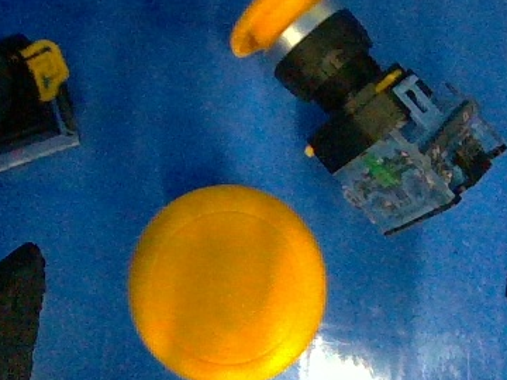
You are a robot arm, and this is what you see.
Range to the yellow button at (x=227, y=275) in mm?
107 millimeters.
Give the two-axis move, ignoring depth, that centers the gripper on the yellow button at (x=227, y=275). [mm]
Left by 7 millimeters, down by 6 millimeters.
